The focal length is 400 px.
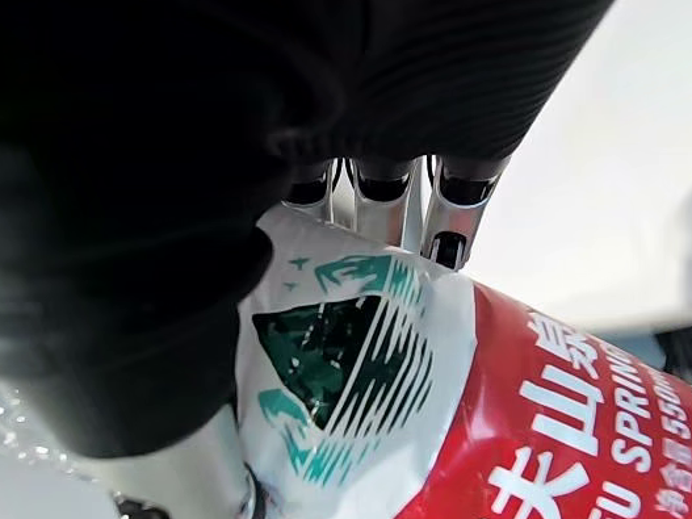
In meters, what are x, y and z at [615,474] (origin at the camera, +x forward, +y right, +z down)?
(0.084, 0.061, 0.049)

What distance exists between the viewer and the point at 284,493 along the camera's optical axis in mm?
84

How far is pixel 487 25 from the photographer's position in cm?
5.6

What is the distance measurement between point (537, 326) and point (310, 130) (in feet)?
0.25

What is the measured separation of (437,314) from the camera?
9.3cm

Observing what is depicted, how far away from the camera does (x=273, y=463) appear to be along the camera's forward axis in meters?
0.08

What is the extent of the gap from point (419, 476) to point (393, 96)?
75mm

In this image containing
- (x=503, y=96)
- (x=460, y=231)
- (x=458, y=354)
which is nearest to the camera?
(x=503, y=96)

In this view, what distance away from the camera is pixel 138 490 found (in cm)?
7.0

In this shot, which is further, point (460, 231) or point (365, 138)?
point (460, 231)

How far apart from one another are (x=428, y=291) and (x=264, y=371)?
4.3 cm

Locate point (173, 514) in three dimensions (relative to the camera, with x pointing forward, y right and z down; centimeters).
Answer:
(7.4, -3.4, 5.0)

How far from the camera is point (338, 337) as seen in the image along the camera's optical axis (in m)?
0.09

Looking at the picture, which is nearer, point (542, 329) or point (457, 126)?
point (457, 126)

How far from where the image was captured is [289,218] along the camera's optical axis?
0.10 meters

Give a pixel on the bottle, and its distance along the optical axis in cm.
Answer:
[523,478], 8.3 cm

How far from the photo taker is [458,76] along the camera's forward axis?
0.196 ft

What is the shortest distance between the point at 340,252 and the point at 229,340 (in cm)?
3.8
